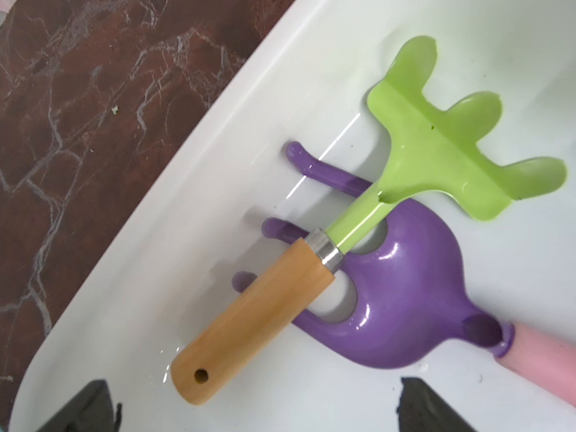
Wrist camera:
Along the gripper's forward direction, how far do the fingertips have left to the yellow handle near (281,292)? Tell me briefly.
Roughly 4.7 centimetres.

Give the lateral move that would center the gripper on the yellow handle. Tell me briefly.
Should be 1.1 centimetres right.

